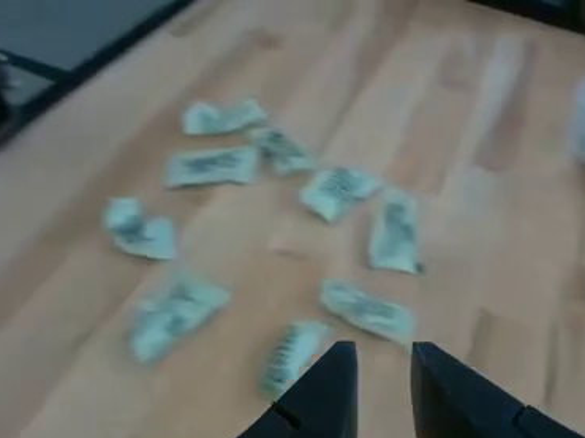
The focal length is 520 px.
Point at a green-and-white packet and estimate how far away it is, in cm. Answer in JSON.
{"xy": [375, 315], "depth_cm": 27.5}
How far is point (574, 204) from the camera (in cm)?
36.5
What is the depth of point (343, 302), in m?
0.277
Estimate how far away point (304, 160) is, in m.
0.349
